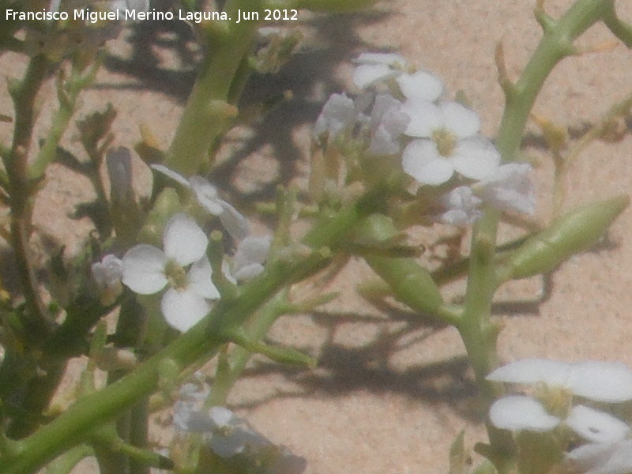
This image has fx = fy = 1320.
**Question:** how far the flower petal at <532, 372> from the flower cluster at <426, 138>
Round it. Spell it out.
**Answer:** Three centimetres.

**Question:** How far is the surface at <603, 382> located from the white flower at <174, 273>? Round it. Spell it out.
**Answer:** Five centimetres.

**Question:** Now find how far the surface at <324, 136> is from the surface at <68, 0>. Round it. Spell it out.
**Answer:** Three centimetres.

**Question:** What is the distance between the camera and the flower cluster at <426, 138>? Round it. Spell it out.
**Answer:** Fourteen centimetres.

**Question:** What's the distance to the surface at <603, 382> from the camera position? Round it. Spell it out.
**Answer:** Fourteen centimetres.

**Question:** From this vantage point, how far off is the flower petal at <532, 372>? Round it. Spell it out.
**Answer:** Fourteen centimetres.

